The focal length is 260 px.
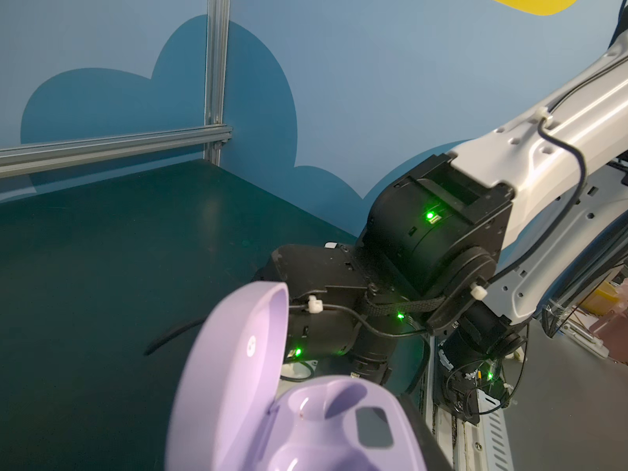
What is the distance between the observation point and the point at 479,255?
0.487ft

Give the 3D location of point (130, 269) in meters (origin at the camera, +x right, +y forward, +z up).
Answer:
(-0.281, 0.422, -0.051)

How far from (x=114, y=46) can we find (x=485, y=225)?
2.216ft

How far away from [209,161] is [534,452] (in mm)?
923

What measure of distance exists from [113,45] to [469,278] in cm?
68.4

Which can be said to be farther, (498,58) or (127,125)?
(127,125)

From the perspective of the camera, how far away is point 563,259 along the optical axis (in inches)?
11.80

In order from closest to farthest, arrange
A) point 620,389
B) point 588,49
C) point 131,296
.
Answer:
point 131,296 → point 588,49 → point 620,389

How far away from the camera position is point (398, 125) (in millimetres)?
621

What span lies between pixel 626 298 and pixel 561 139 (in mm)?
775

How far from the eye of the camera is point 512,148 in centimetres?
17.5

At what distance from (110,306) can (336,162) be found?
550 millimetres

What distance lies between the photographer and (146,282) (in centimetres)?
41.0

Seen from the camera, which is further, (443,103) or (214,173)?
(214,173)

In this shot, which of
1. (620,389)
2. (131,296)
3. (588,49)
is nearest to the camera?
(131,296)

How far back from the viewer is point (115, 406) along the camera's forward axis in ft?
0.895

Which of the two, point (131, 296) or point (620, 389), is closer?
point (131, 296)

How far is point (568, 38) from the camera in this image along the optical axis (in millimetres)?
463

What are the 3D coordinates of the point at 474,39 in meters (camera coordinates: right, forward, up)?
(0.304, 0.515, 0.341)

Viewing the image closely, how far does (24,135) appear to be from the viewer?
465mm

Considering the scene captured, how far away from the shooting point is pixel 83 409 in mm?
265

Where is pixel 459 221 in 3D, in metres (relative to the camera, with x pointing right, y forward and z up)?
(0.088, 0.155, 0.007)

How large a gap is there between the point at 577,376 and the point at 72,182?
3.568 ft
